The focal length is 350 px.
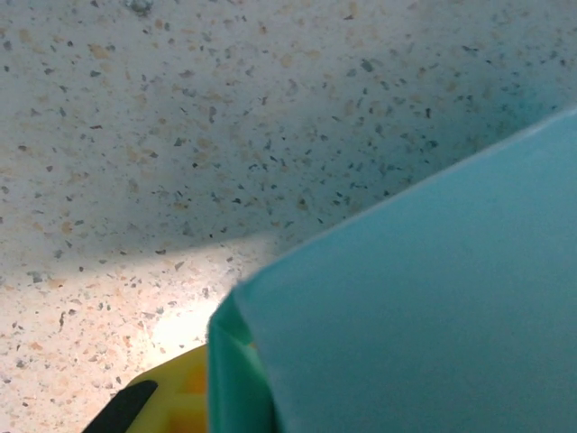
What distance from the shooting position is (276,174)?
0.398ft

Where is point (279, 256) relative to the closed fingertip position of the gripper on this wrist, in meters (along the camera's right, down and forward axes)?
(-0.005, -0.019, 0.036)

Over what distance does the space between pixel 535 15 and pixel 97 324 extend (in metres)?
0.19

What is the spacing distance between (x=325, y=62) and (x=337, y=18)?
0.01m

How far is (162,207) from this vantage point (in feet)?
0.38

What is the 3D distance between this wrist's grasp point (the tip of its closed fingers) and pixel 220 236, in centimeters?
4.7

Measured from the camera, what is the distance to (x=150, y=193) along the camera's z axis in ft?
0.37

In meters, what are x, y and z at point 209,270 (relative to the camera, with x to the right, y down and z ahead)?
(-0.028, 0.019, 0.125)

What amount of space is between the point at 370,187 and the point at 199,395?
0.09 meters

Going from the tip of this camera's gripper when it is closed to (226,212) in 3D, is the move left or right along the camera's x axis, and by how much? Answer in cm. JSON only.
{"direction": "left", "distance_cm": 2.2}

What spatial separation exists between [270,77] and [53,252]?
0.09 metres

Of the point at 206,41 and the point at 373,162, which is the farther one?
the point at 373,162

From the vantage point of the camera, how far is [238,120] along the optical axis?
0.11 metres

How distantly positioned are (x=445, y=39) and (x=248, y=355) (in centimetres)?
12.1

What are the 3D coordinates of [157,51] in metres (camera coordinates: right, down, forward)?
(-0.039, -0.049, 0.103)

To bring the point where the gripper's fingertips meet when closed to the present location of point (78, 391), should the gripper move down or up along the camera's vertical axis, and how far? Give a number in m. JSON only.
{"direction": "down", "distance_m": 0.029}

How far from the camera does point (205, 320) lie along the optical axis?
130 mm

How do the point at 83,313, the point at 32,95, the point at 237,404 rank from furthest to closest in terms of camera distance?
the point at 83,313 → the point at 32,95 → the point at 237,404

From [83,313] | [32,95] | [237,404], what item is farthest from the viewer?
[83,313]

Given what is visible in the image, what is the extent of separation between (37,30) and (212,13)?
0.05 m

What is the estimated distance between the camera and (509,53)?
0.423 ft

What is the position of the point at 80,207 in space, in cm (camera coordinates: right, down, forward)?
(-6.5, -0.3, 11.0)

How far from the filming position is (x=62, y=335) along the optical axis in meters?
0.12

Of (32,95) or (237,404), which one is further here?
(32,95)

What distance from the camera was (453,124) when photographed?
0.13 meters

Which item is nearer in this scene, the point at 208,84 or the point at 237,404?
the point at 237,404

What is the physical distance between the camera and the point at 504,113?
13.5 cm
